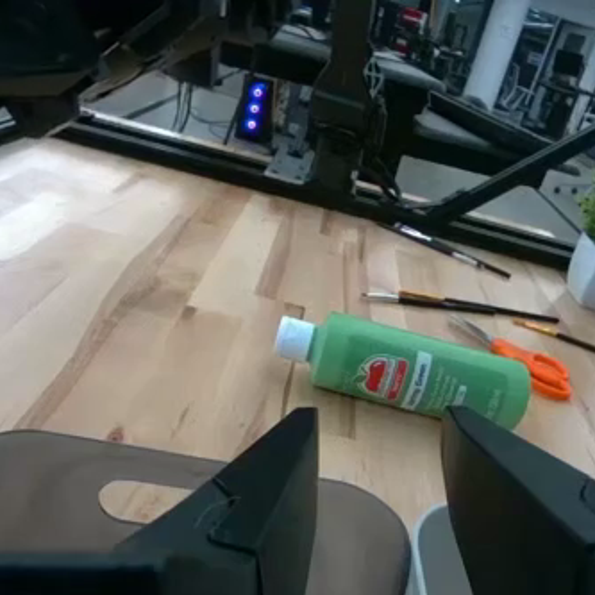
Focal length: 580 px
The distance between the lens and the green bottle at pixel (417,372) is 14 inches.
The longest measurement of the green bottle at pixel (417,372) is around 6 inches.
The green bottle at pixel (417,372) is approximately 2 inches in width.
